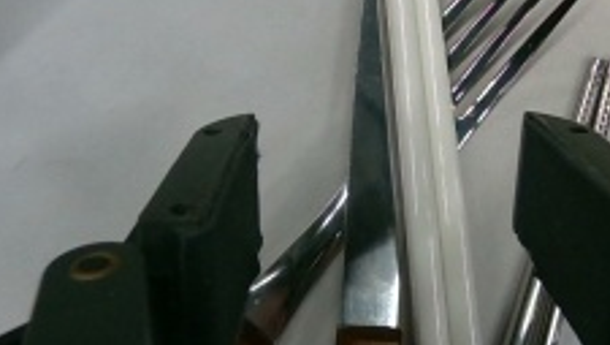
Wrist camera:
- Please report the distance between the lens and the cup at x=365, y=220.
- I'd need a view that shows the cup, and this one doesn't.
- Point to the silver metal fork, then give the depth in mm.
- x=505, y=28, 137 mm
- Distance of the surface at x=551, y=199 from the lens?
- Roughly 88 mm
